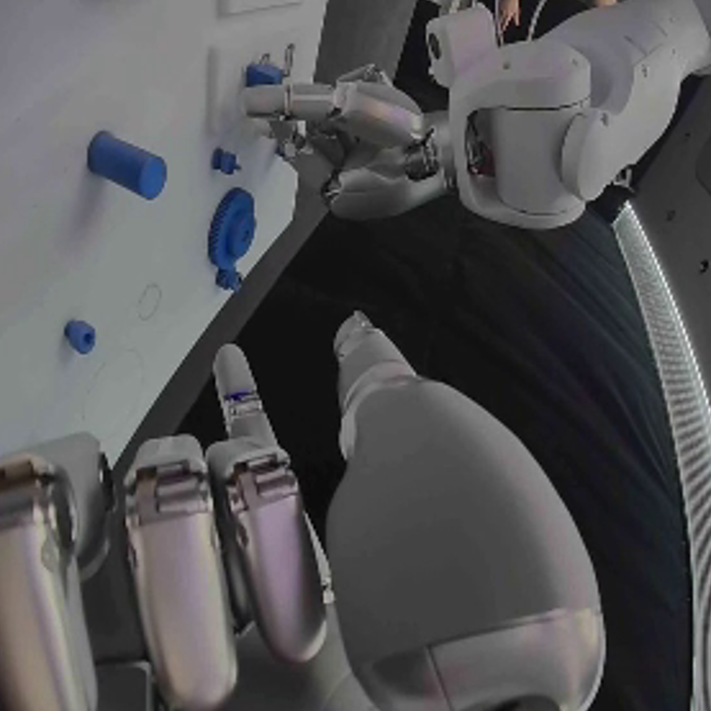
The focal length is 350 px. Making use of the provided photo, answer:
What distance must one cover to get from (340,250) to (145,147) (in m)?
0.915

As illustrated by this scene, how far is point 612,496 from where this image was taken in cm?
99.7

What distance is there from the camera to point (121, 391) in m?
0.221

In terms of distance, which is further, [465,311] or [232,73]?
[465,311]

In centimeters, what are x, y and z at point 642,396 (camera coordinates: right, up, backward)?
(145.2, -12.4, -138.3)

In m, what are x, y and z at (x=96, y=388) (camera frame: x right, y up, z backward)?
(-0.174, -0.014, -0.191)

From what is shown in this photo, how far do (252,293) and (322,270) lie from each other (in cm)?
57.6

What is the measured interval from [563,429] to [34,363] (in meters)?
1.293

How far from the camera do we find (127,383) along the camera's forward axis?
225mm

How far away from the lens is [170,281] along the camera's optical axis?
0.241 metres

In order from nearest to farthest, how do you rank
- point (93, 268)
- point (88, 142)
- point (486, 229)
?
point (88, 142), point (93, 268), point (486, 229)

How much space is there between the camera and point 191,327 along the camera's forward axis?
300 mm

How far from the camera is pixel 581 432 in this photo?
1.082 meters

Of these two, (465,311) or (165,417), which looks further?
(465,311)

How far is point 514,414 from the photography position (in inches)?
39.69

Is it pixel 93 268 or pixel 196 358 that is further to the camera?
pixel 196 358

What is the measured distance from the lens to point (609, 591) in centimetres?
82.6

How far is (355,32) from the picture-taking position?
0.374m

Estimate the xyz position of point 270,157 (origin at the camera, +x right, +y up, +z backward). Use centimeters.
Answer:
(-8.2, 15.9, -31.9)

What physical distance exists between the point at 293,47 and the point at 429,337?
0.836m

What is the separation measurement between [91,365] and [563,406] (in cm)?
131.1

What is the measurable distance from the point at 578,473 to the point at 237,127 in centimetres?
121.2

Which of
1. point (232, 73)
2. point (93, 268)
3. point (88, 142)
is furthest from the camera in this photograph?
point (232, 73)
